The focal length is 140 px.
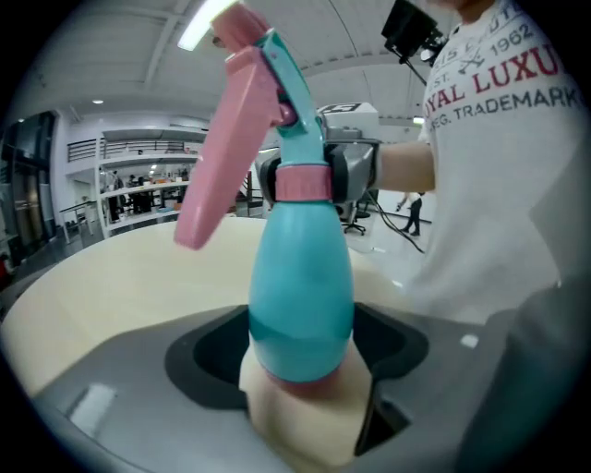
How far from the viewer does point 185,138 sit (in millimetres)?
1720

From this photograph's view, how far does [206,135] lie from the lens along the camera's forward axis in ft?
5.981
